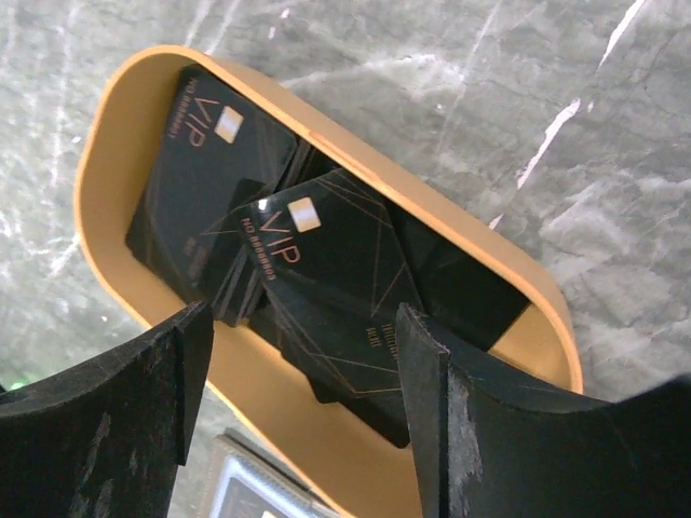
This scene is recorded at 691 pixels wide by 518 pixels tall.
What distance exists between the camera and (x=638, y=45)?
5.42 inches

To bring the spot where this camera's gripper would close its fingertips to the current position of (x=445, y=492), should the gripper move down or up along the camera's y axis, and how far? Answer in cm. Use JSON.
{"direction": "down", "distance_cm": 2.8}

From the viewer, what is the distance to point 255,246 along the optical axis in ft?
0.563

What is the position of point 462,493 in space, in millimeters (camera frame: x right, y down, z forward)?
(20, 41, 82)

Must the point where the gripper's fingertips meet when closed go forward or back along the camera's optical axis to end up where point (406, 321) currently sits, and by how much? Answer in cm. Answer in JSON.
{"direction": "back", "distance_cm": 1.8}

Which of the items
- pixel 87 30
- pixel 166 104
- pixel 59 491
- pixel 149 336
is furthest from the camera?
pixel 87 30

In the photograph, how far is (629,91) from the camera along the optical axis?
0.141 m

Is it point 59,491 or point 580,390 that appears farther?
point 580,390

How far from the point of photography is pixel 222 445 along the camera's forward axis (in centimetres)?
23.1

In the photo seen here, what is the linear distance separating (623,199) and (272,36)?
13.8cm

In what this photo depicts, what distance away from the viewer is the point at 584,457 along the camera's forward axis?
0.050 m

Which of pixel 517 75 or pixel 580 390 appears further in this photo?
pixel 517 75

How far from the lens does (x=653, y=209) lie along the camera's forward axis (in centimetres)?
14.4

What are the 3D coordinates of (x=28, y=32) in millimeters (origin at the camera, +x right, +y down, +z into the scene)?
(-170, -121, 239)

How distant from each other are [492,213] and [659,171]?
48 mm

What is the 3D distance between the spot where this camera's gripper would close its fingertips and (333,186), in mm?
45

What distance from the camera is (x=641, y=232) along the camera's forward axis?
146 millimetres

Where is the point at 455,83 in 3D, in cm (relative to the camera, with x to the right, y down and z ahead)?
(3.7, -5.9, 15.9)

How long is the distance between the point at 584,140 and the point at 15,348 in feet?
1.145

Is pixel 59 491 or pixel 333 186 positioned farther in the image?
pixel 333 186

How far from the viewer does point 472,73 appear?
0.156 metres

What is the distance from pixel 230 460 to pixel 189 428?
12.0cm

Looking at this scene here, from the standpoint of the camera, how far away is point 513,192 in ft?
0.521

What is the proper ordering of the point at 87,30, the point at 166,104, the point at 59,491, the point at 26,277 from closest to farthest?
the point at 59,491, the point at 166,104, the point at 87,30, the point at 26,277

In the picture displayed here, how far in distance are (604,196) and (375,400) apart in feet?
0.356

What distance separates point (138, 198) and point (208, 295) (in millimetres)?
54

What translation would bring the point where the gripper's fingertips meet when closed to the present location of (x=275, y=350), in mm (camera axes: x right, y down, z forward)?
(-17, 21, 53)
